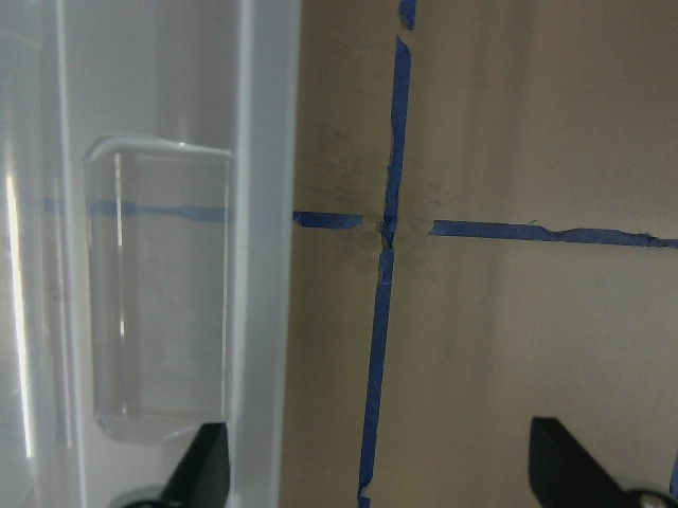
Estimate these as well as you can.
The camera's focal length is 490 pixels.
Compare the depth of the point at (x=213, y=439) and the point at (x=639, y=436). Which is farther? Reply in plain English. Answer: I think the point at (x=639, y=436).
Compare the depth of the point at (x=426, y=431) and the point at (x=460, y=62). Which is farther? Reply in plain English. Answer: I think the point at (x=426, y=431).
What's the depth to the point at (x=207, y=355)? Answer in m. Reply in plain English. Answer: I'd estimate 0.332 meters.
how far away is the point at (x=305, y=401) from the camera in this shot
Answer in m. Reply in plain English. Answer: 0.343 meters.
Range to the point at (x=617, y=345)? Answer in m. Reply in plain English. Answer: Roughly 0.345 meters from the viewpoint.
